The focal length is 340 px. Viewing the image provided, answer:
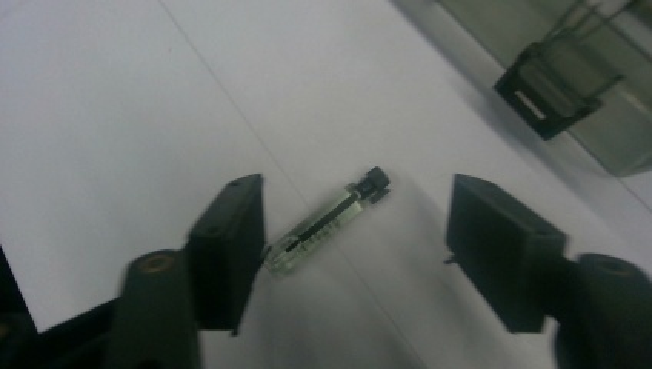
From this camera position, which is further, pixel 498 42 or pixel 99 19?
pixel 99 19

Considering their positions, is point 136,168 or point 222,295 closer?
point 222,295

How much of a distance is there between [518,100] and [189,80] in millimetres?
128

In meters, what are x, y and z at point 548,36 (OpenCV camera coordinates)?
(0.063, -0.042, 0.094)

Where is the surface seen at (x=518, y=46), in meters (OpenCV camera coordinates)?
(0.065, -0.046, 0.111)

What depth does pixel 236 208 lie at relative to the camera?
7.6cm

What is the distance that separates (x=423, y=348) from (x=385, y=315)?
0.02 metres

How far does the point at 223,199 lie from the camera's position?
0.08 metres

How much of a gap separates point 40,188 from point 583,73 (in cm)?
19.7

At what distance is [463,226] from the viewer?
8.8 cm

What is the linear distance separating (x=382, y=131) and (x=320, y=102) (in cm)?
2.7

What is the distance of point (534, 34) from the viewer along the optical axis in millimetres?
101

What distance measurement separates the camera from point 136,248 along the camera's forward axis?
0.13 m

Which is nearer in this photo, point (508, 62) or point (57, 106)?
point (508, 62)

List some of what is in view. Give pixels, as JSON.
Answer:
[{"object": "small clear vial", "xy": [328, 222]}]

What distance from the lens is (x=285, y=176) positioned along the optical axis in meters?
0.13

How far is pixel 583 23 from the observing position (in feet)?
0.28

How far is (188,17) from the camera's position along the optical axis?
0.15 metres
